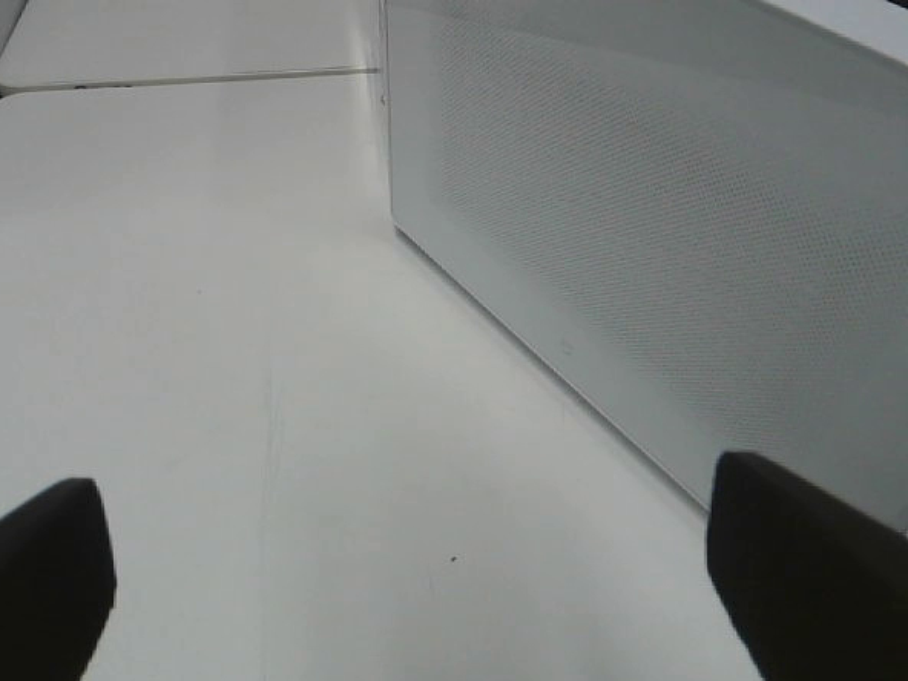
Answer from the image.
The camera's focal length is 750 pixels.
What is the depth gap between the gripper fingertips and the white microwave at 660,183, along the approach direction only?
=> 0.216 m
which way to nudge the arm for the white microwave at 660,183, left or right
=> right
